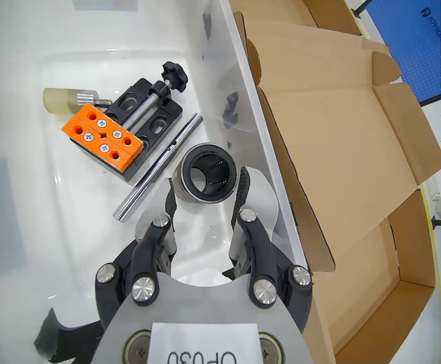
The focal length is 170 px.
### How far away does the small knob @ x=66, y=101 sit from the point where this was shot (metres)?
Depth: 0.168 metres.

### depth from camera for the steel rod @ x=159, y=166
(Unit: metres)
0.190 metres or so.

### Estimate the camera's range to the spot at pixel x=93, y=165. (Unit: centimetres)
Around 17.5 centimetres.

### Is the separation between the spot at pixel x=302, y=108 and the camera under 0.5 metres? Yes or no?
yes

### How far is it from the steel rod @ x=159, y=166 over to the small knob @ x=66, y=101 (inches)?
4.5 inches or so.

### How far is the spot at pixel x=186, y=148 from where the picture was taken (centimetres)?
20.5 centimetres.

